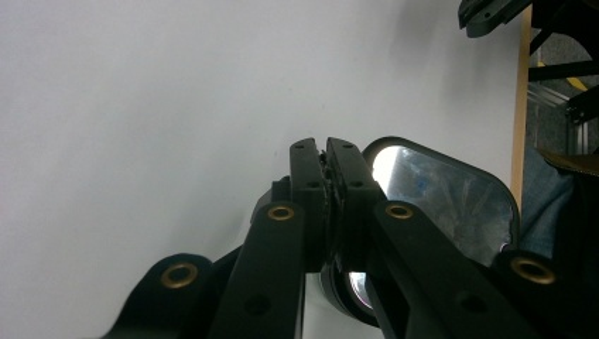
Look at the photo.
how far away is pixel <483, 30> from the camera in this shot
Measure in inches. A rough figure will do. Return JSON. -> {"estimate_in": 8}
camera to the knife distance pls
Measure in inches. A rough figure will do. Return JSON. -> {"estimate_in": null}
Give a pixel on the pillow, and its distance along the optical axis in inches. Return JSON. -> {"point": null, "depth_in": null}
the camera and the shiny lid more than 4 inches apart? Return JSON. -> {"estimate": true}
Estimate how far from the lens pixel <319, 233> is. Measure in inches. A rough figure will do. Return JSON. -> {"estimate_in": 3}
